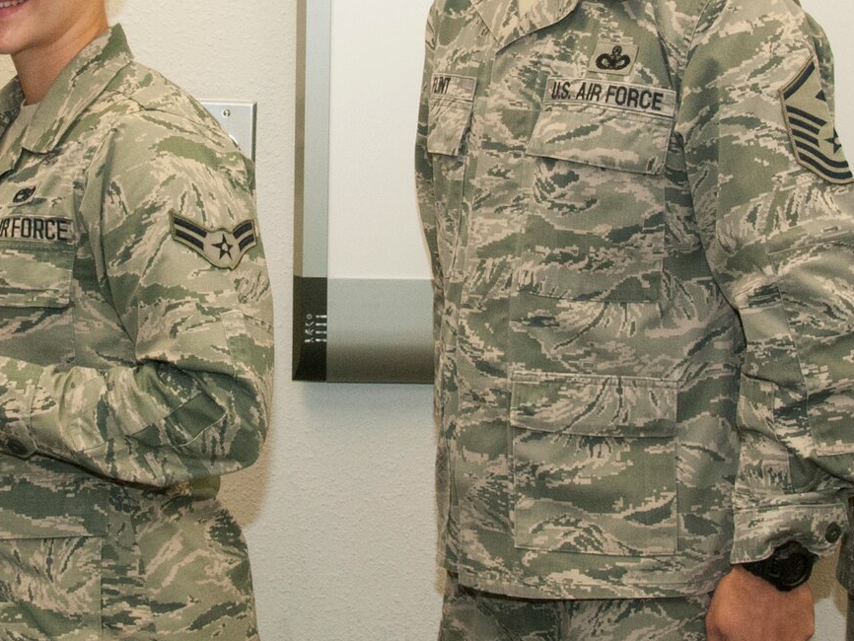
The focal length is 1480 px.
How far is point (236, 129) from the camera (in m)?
2.111
